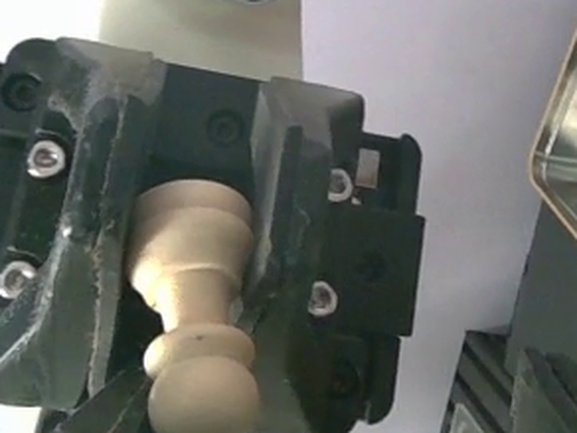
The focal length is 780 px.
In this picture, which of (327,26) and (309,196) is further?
(327,26)

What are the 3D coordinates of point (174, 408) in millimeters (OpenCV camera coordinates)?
(-11, 19, 79)

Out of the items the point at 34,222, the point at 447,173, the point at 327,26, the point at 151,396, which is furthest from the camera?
the point at 447,173

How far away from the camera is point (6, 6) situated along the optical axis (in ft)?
2.000

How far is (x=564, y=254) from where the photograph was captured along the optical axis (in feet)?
1.960

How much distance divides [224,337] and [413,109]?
0.627 metres

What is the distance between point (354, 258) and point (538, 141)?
1.382 feet

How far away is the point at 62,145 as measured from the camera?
0.139 m

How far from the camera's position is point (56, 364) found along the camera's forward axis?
0.386 feet

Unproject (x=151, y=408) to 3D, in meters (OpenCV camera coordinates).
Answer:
(-0.014, 0.019, 0.081)

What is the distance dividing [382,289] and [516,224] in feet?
1.947

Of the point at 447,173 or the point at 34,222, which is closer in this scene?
the point at 34,222

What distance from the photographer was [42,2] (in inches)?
24.09

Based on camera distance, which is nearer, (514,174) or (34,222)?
(34,222)

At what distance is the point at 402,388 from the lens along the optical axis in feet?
2.503

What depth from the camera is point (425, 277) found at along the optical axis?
0.733m

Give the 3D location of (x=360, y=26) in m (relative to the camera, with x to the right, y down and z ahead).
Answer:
(0.063, -0.166, 0.662)

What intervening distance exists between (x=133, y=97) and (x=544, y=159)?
0.510 m

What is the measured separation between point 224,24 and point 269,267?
0.321 ft

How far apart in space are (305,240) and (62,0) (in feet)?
1.918

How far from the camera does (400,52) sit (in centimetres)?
67.2

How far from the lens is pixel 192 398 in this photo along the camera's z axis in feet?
0.258

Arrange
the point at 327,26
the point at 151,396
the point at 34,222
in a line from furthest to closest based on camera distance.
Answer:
the point at 327,26
the point at 34,222
the point at 151,396
